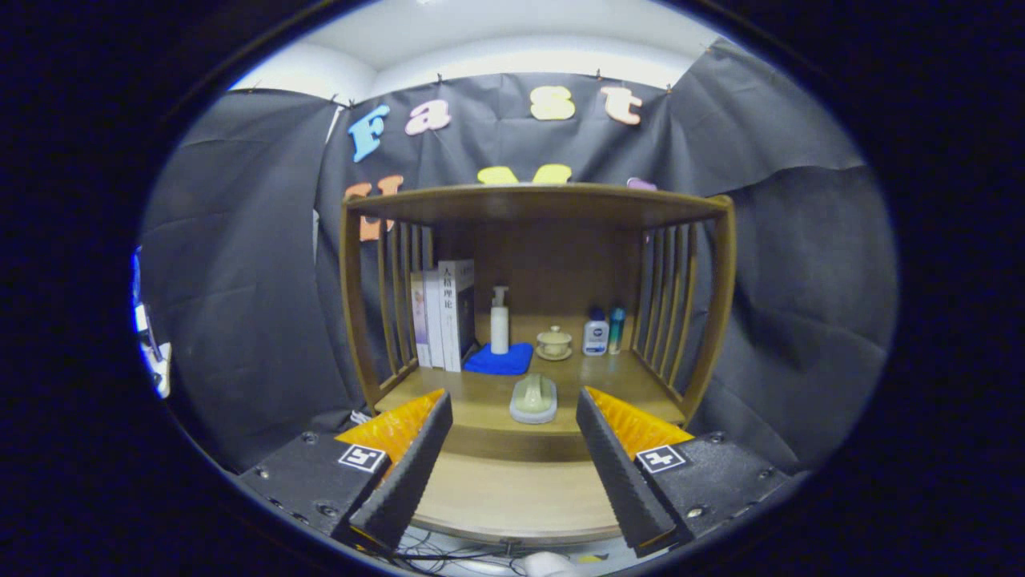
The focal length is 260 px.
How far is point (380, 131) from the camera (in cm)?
85.0
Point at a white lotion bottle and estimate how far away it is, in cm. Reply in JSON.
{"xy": [500, 311], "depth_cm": 60.6}
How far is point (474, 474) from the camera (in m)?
0.327
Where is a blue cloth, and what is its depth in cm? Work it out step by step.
Position in the image: (489, 363)
Edge pixels: (468, 359), (530, 359)
Size in pixels = 530 - 468 = 62 px
Real size ~ 13.9 cm
Distance from the camera = focal length * real size / size in pixels = 260 * 13.9 / 62 = 58.3 cm
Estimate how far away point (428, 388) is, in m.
0.446
